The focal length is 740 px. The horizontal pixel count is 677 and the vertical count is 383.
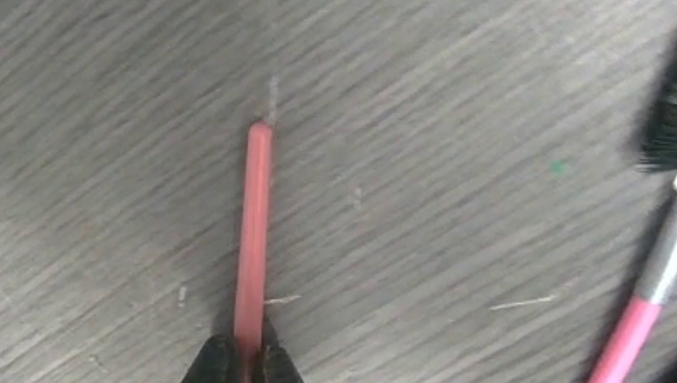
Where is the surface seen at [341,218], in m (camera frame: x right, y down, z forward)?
(0.000, 0.005, 0.136)

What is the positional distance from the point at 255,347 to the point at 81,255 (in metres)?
0.038

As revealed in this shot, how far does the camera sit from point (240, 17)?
0.122 meters

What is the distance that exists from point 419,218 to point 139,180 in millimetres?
51

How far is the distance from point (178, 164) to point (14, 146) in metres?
0.030

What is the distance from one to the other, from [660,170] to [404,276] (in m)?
0.047

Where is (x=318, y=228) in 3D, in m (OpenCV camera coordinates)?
(-0.004, 0.007, 0.137)

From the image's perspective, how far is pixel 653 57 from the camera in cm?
12.7

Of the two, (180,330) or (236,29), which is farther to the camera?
(180,330)

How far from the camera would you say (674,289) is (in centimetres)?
14.4

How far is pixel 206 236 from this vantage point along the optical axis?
0.447 ft

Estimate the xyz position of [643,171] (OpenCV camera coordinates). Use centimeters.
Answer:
(5.1, -0.3, 13.1)

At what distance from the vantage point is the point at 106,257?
0.137 metres

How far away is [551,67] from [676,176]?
31 millimetres

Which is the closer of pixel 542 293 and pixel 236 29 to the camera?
pixel 236 29

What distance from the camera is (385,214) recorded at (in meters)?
0.136

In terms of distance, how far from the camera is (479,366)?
14.9cm

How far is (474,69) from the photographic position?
4.99 inches

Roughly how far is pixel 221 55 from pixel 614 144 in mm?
68

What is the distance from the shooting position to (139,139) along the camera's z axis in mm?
129
